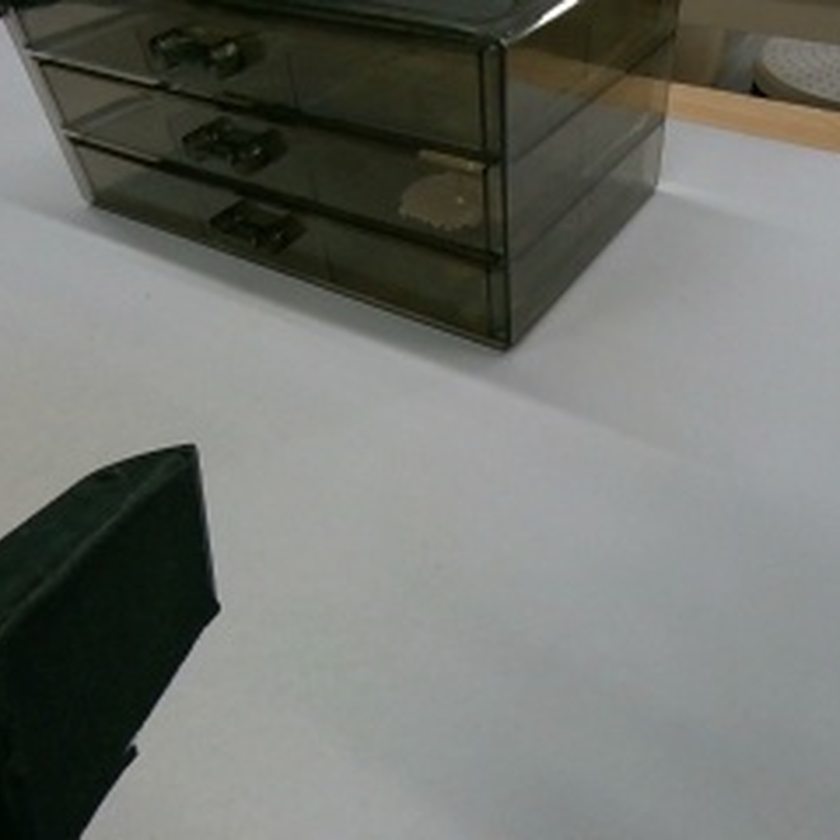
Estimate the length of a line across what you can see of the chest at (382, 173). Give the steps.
True size ~ 26.1 cm
Opposite edges: (71, 173), (656, 173)
Size in the image = 656 - 71 = 585 px
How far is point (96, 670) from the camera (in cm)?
7.0
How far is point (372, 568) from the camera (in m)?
0.205
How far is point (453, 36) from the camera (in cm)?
20.2
